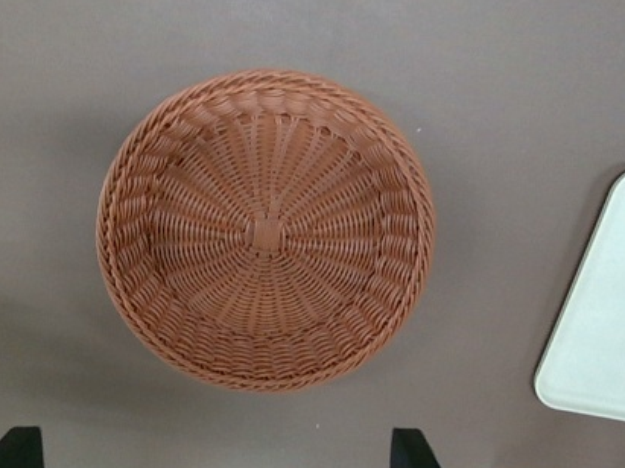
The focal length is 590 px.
Distance of the basket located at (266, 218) from the gripper fingertips (cm)?
40
